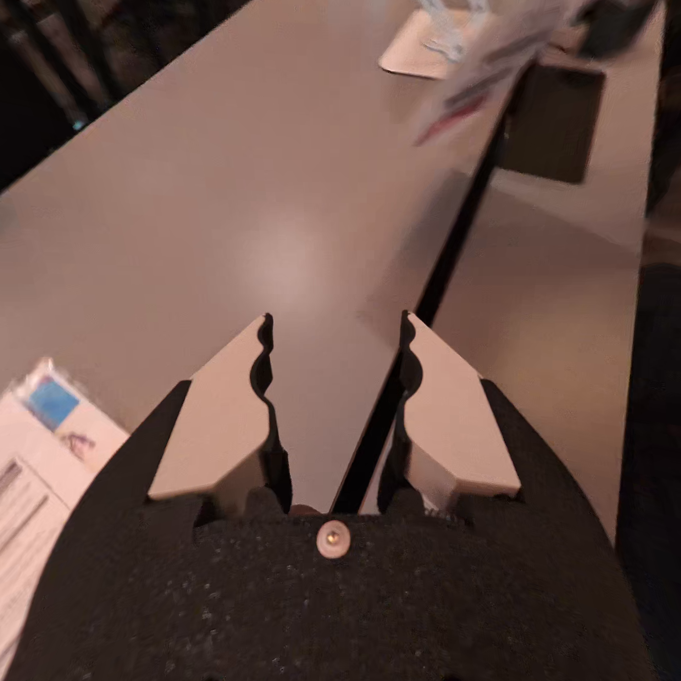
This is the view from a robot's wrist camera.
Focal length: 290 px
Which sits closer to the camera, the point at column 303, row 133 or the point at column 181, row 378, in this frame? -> point at column 181, row 378
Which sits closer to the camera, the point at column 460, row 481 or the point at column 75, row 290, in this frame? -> point at column 460, row 481
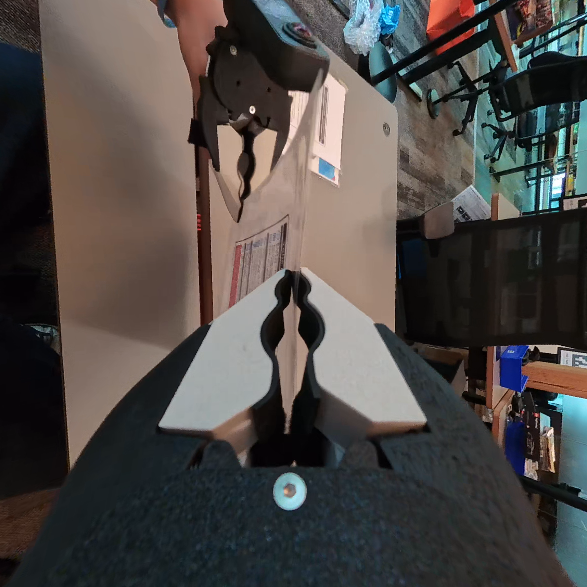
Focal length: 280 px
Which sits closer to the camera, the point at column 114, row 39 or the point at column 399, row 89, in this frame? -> point at column 114, row 39
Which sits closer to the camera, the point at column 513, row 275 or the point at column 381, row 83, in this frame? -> point at column 513, row 275
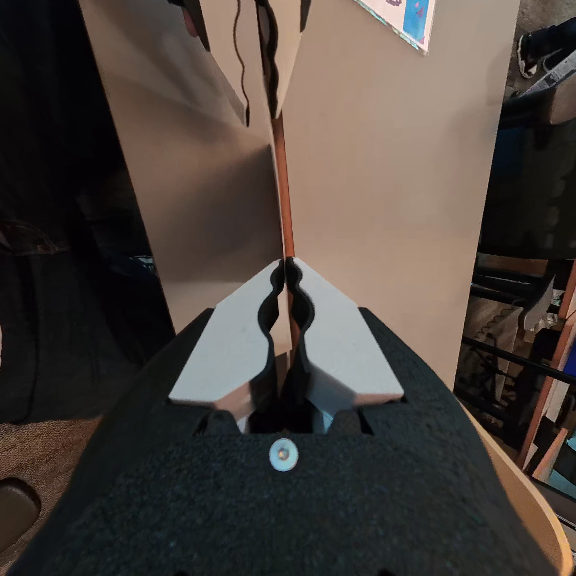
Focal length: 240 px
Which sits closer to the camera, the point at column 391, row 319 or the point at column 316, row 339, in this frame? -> point at column 316, row 339
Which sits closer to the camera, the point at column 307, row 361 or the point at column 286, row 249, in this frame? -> point at column 307, row 361
